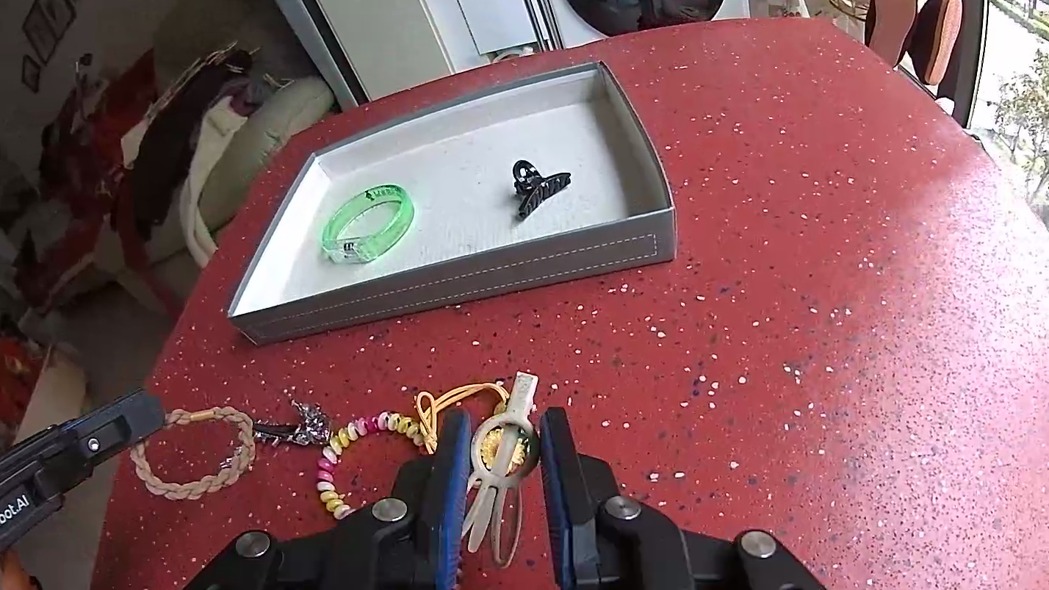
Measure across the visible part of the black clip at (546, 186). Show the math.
Physical size: about 3.4 cm
Edges: (516, 190), (568, 184)
Size in the image = sqrt((568 - 516)^2 + (190 - 184)^2) = 52 px
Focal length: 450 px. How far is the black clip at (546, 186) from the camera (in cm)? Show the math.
Depth = focal length * physical size / size in the image = 450 * 3.4 / 52 = 29.4 cm
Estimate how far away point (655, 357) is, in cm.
19.9
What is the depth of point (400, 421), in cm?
21.3
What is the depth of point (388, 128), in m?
0.385
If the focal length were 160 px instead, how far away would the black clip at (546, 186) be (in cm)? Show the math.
Depth = focal length * physical size / size in the image = 160 * 3.4 / 52 = 10.5 cm
